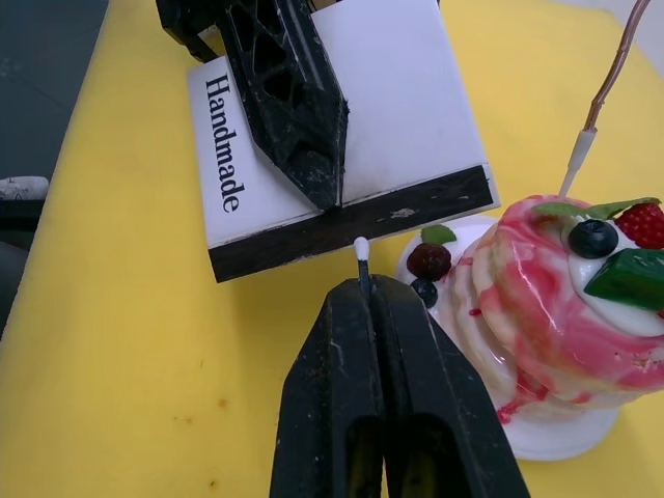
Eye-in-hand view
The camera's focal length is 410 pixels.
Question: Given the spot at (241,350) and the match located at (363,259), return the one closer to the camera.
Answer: match located at (363,259)

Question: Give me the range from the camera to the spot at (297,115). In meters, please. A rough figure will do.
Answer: 0.11

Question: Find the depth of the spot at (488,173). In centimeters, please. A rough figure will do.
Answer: 11

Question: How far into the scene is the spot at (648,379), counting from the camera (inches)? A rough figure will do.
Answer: 5

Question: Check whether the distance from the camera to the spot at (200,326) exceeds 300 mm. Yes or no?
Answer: No.

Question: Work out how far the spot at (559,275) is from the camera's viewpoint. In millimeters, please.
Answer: 142

